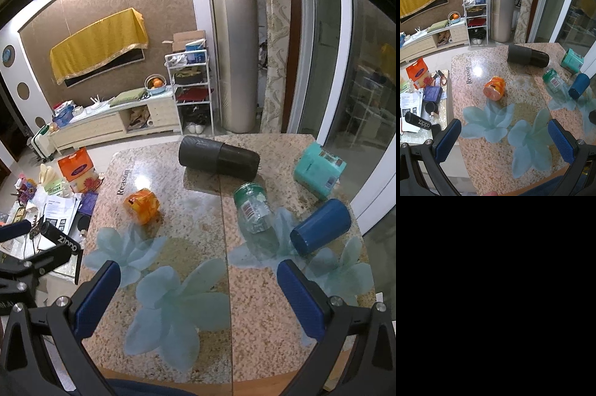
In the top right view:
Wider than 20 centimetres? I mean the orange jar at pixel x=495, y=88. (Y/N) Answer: N
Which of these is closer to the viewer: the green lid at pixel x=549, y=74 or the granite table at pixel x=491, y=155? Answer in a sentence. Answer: Of the granite table at pixel x=491, y=155 and the green lid at pixel x=549, y=74, the one nearer the lens is the granite table.
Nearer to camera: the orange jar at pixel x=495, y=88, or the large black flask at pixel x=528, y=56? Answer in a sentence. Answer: Of the orange jar at pixel x=495, y=88 and the large black flask at pixel x=528, y=56, the lower depth value goes to the orange jar.
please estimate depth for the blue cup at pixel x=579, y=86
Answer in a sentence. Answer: The estimated depth of the blue cup at pixel x=579, y=86 from the camera is 35.1 centimetres.
